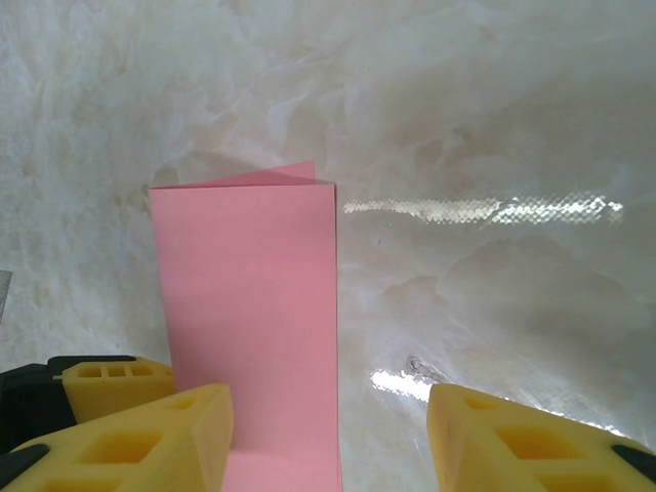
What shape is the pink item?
Rectangular
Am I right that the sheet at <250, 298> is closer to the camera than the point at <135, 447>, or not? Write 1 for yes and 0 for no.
0
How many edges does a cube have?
12
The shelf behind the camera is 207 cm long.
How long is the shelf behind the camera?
207 cm
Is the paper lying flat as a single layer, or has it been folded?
Folded
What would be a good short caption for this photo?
Gripper above pink paper on a marbled surface
